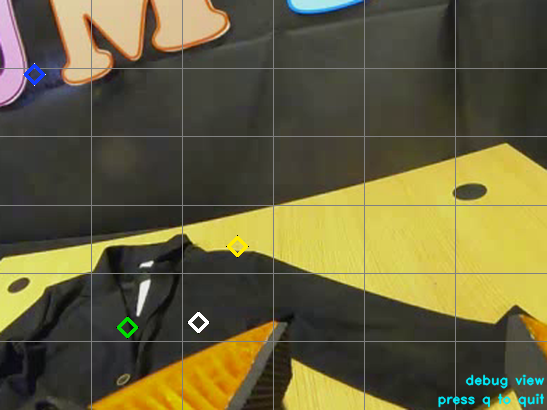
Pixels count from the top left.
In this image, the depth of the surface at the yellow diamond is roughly 71 cm.
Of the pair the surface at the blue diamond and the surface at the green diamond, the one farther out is the surface at the blue diamond.
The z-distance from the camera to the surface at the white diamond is 53 cm.
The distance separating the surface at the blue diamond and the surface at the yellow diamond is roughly 57 cm.
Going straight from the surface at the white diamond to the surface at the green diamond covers 10 cm.
